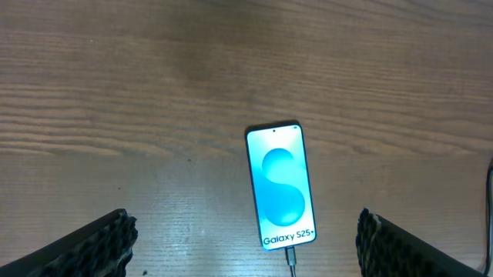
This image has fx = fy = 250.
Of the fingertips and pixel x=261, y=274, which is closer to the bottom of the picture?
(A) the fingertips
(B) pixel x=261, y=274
B
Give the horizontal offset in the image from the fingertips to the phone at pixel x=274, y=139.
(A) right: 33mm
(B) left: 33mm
A
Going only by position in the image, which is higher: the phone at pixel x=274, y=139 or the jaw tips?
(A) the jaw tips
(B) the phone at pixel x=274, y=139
B
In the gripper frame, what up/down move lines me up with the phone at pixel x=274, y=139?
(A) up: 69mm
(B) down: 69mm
B
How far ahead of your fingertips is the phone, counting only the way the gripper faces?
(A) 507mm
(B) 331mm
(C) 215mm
C
